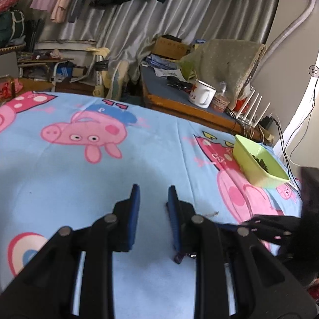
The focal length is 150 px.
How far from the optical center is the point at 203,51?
0.80 metres

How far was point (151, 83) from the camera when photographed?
586 mm

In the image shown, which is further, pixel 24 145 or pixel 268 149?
pixel 268 149

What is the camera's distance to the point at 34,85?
0.89 m

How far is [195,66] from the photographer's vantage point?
2.851ft

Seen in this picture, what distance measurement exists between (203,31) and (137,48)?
0.85 metres

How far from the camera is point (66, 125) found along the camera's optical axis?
0.24 metres

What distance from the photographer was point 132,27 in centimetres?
111.8

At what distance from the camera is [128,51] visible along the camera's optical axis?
1.31m

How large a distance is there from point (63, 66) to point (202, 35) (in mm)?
1731

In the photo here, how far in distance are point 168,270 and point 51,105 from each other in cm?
39.4

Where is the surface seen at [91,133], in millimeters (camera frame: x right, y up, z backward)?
(-122, 46, -251)

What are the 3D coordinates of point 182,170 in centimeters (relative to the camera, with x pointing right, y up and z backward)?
(4.1, -2.0, -26.4)

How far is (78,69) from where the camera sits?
1.37 meters

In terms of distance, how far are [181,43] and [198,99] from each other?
118.6 centimetres

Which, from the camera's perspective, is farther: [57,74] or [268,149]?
[57,74]

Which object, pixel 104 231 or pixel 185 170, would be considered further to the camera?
pixel 185 170

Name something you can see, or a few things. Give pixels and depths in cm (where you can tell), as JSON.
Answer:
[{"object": "white mug", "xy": [201, 95], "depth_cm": 48.5}, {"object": "wooden desk", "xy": [190, 108], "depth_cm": 50.2}, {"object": "necklace", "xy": [192, 256]}, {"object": "green basket", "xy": [259, 162]}]
